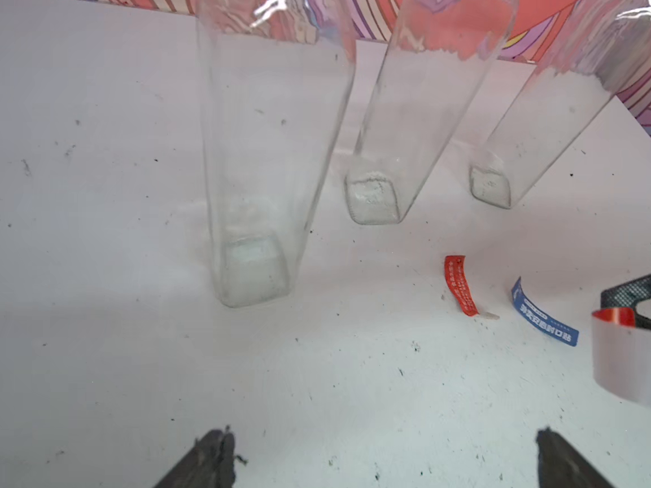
### Determine the left-right offset of the blue label @ column 546, row 324 from the fingertips. In mm, please. No need to be exact. Write numbers in words.
right: one hundred fifty-six millimetres

### Need the left-right offset of the red label @ column 456, row 260 wrt the fingertips. In mm, please. No need to be exact. Write numbers in words.
right: seventy-three millimetres

### if the hand moves 89 millimetres straight ahead, does it still fall short of the blue label @ column 546, row 324
yes

### Approach-axis distance from fingertips to the red label @ column 456, row 260, please. In mm, please. No need to be exact. Write numbers in words.
two hundred forty-one millimetres

